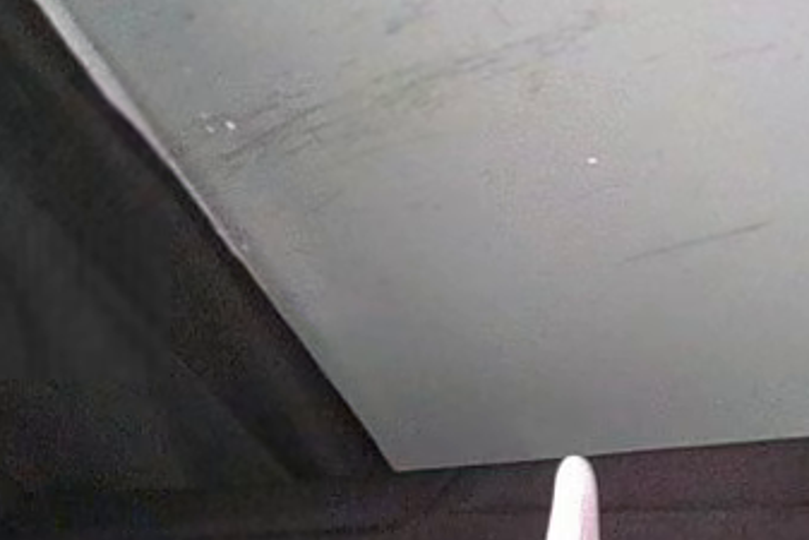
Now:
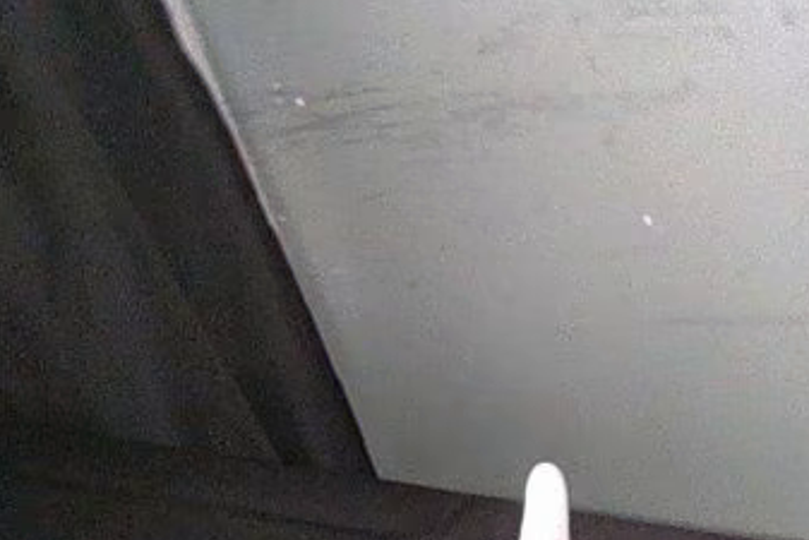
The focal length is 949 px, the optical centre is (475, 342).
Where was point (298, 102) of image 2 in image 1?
[229, 125]
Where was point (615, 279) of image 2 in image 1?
[576, 226]
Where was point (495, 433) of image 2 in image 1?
[502, 408]
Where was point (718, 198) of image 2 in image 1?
[654, 118]
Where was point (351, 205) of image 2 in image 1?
[306, 215]
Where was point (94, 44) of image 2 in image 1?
[18, 115]
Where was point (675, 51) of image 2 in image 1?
out of view
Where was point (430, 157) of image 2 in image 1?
[368, 148]
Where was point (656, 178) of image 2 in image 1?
[589, 114]
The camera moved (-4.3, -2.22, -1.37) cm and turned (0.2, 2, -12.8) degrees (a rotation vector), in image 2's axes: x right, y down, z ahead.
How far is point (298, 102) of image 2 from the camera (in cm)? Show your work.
Match in image 1: (229, 125)
Lens distortion: small
With the camera's turn undone = (229, 125) rotated by (-0.2, -2, 12.8) degrees = (248, 73)
Disparity in x = 248 − 298 = -50 px
Pixels from centre = 248 − 475 = -227 px
Depth = (focal length × move right − pixels from centre × move ahead) / disparity = (949 × (-4.3) − (-227) × (-1.37)) / (-50) = (-4080.7 − 310.99) / (-50) = -4391.69 / (-50) = 87.8 cm
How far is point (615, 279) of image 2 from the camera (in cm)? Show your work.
Match in image 1: (576, 226)
Lens distortion: small
With the camera's turn undone = (576, 226) rotated by (-0.2, -2, 12.8) degrees = (566, 251)
Disparity in x = 566 − 615 = -49 px
Pixels from centre = 566 − 475 = 91 px
Depth = (focal length × move right − pixels from centre × move ahead) / disparity = (949 × (-4.3) − 91 × (-1.37)) / (-49) = (-4080.7 − (-124.67)) / (-49) = -3956.03 / (-49) = 80.7 cm
